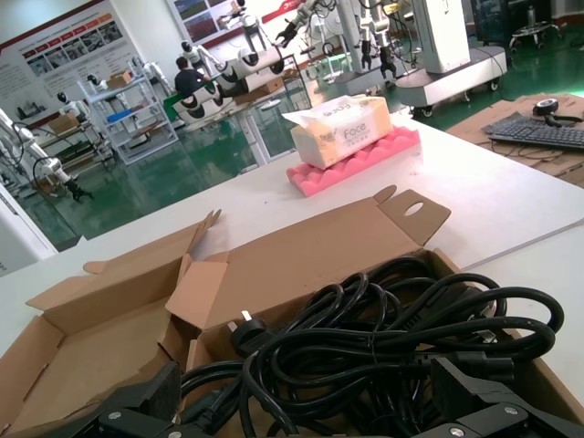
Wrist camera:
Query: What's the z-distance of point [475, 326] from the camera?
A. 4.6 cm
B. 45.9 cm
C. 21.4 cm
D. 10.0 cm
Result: C. 21.4 cm
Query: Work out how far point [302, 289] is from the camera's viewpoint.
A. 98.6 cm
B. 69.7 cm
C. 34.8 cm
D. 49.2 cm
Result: C. 34.8 cm
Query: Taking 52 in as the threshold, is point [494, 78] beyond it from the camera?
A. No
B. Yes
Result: B. Yes
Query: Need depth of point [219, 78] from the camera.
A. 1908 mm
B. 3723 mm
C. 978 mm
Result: A. 1908 mm
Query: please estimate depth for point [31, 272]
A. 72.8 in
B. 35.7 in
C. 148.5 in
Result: B. 35.7 in
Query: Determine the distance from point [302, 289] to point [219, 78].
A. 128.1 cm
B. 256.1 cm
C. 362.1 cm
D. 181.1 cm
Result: D. 181.1 cm
